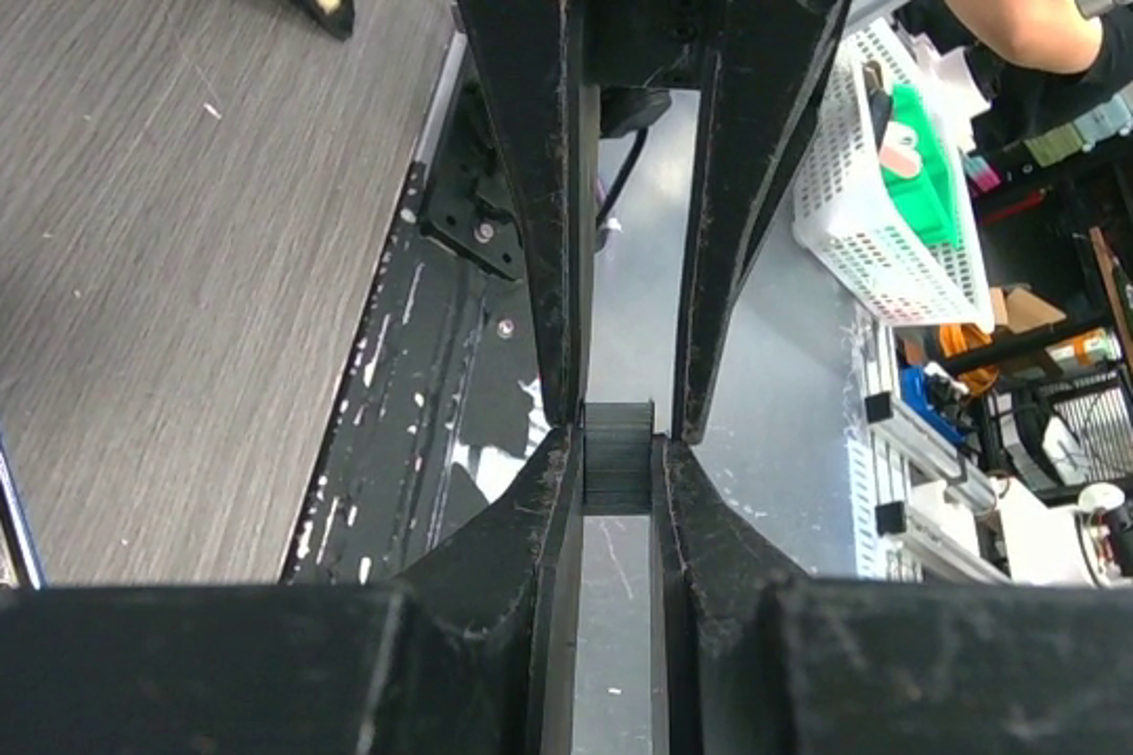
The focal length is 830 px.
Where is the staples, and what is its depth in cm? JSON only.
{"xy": [617, 449], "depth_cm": 14.5}
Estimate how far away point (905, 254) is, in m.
0.763
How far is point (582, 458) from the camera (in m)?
0.137
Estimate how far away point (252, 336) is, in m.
0.347
